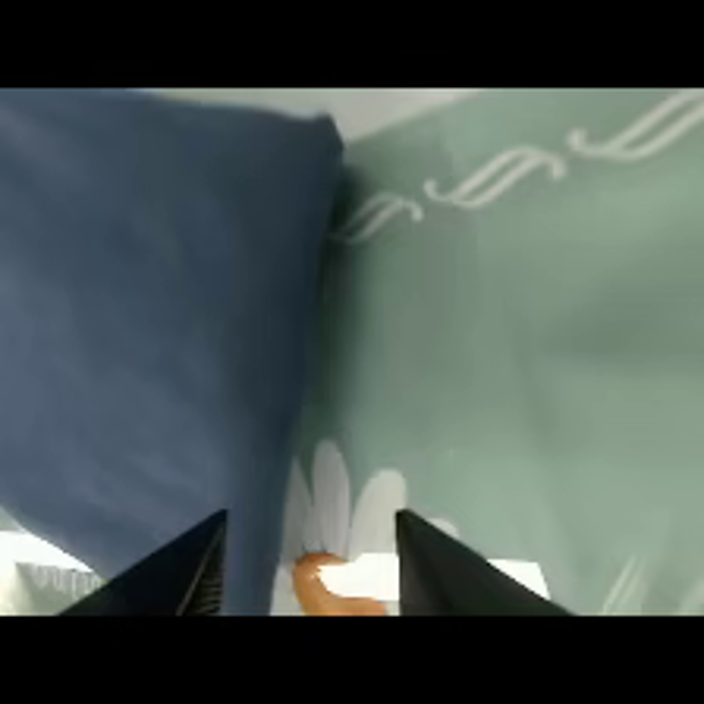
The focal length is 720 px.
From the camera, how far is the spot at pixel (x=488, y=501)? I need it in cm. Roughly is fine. 20 cm
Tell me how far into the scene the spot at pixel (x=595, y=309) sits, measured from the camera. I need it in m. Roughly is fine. 0.16 m
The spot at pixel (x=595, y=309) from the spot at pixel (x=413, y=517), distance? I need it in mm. 69 mm
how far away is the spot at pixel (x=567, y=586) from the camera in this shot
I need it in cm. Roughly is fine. 19 cm
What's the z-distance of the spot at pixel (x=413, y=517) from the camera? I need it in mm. 188 mm
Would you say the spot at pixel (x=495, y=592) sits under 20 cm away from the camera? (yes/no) Yes
